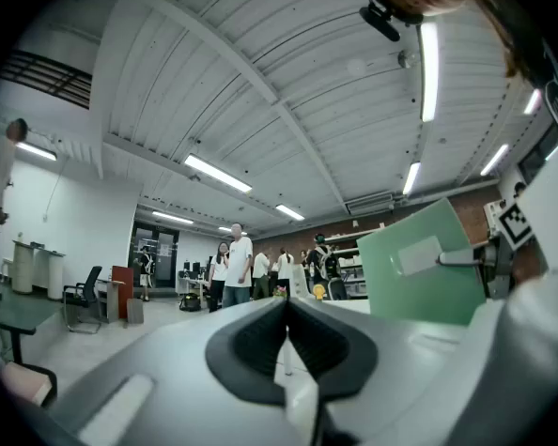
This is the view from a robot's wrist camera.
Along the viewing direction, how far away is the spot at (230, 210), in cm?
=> 431
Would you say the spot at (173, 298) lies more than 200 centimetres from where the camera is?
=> yes
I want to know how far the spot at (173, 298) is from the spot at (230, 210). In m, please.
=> 3.74
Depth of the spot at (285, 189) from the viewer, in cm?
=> 328
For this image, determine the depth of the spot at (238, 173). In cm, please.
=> 266
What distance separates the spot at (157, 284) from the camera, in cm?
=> 415
